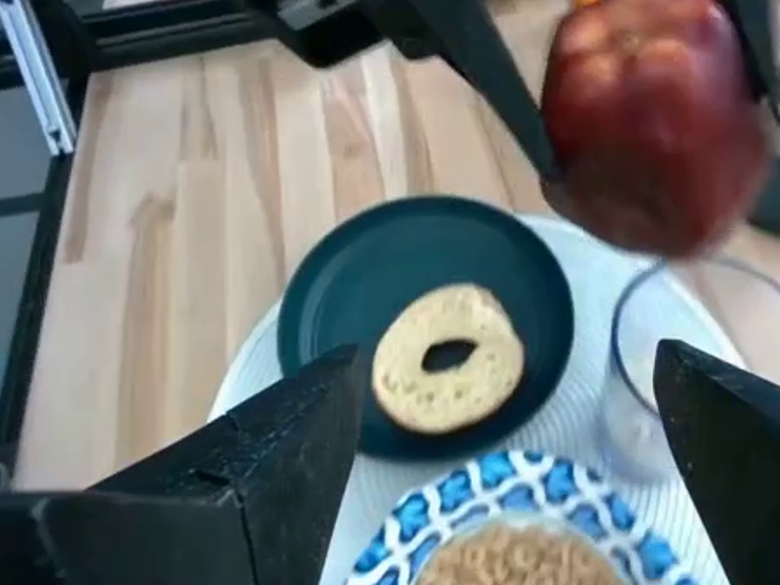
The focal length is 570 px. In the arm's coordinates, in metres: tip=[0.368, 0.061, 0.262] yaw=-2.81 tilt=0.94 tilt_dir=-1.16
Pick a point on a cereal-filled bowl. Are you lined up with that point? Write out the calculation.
Cereal-filled bowl: pixel (519, 523)
Spot straight below the gripper: (542, 558)
Error right in the image: about -0.012 m
Error up in the image: about 0.019 m
Image right, in the arm's axes = (cos(yaw), sin(yaw)) = (cos(-2.81), sin(-2.81)) = (-0.946, -0.326)
Image up, in the arm's axes = (-sin(yaw), cos(yaw)) = (0.326, -0.946)
Move = error right * image right + error up * image up = -0.012 * (-0.946, -0.326) + 0.019 * (0.326, -0.946) = (0.018, -0.014) m
Goal = tip + move = (0.368, 0.061) + (0.018, -0.014) = (0.386, 0.047) m
Distance to move = sqrt(0.018^2 + (-0.014)^2) = 0.023 m
Lined up (within 0.02 m)? 0.023 >= 0.02, so no
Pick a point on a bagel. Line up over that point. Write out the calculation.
Bagel: pixel (434, 401)
Spot straight below the gripper: (542, 558)
Error right in the image: about -0.062 m
Error up in the image: about 0.087 m
Image right, in the arm's axes = (cos(yaw), sin(yaw)) = (cos(-2.81), sin(-2.81)) = (-0.946, -0.326)
Image up, in the arm's axes = (-sin(yaw), cos(yaw)) = (0.326, -0.946)
Move = error right * image right + error up * image up = -0.062 * (-0.946, -0.326) + 0.087 * (0.326, -0.946) = (0.087, -0.062) m
Goal = tip + move = (0.368, 0.061) + (0.087, -0.062) = (0.455, -0.001) m
Distance to move = sqrt(0.087^2 + (-0.062)^2) = 0.107 m
Lined up before the move (within 0.02 m)? 0.107 >= 0.02, so no
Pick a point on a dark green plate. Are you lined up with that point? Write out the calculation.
Dark green plate: pixel (427, 242)
Spot straight below the gripper: (542, 558)
Error right in the image: about -0.073 m
Error up in the image: about 0.211 m
Image right, in the arm's axes = (cos(yaw), sin(yaw)) = (cos(-2.81), sin(-2.81)) = (-0.946, -0.326)
Image up, in the arm's axes = (-sin(yaw), cos(yaw)) = (0.326, -0.946)
Move = error right * image right + error up * image up = -0.073 * (-0.946, -0.326) + 0.211 * (0.326, -0.946) = (0.138, -0.176) m
Goal = tip + move = (0.368, 0.061) + (0.138, -0.176) = (0.506, -0.115) m
Distance to move = sqrt(0.138^2 + (-0.176)^2) = 0.224 m
Lined up (within 0.02 m)? 0.224 >= 0.02, so no
